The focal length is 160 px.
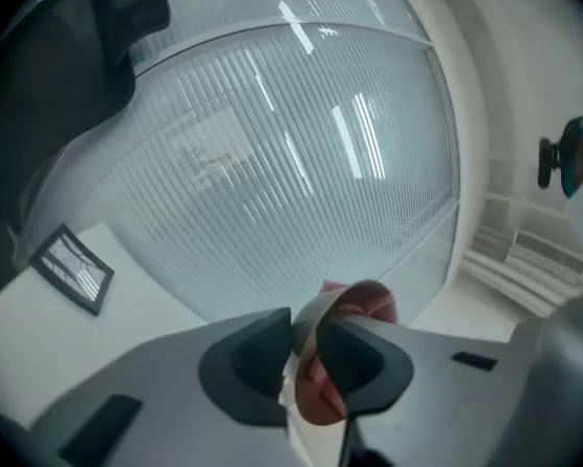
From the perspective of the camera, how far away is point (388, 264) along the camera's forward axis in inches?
27.33

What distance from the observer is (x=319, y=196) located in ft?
1.50

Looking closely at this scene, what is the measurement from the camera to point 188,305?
17.05 inches

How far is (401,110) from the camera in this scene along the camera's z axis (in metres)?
0.44

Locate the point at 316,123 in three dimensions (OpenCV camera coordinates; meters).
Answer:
(0.065, -0.305, 0.381)

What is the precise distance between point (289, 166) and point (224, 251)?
29.4cm

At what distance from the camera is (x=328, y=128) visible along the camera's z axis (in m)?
0.40

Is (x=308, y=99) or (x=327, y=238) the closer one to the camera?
(x=308, y=99)

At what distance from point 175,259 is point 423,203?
1047mm

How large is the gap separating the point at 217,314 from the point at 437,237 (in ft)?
4.24

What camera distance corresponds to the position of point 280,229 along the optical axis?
45.7 cm

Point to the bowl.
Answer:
(332, 397)

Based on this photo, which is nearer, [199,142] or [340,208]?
[199,142]

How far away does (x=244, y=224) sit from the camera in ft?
1.38

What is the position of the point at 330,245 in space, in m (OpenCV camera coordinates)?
(0.136, 0.040, 0.533)

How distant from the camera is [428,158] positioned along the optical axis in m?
0.56

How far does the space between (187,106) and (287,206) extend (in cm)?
36.5

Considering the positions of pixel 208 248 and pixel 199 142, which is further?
pixel 208 248
